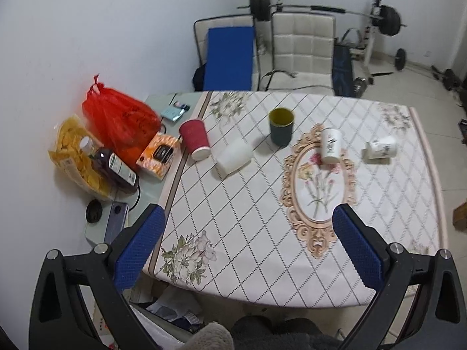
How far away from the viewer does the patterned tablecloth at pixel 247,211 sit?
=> 19.9 inches
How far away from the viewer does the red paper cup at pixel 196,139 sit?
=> 22.9 inches
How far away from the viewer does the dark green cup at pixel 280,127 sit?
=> 21.1 inches
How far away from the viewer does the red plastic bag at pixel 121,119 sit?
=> 21.8 inches
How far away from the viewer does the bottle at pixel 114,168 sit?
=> 18.7 inches
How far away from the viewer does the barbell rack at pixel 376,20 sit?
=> 56.2 inches
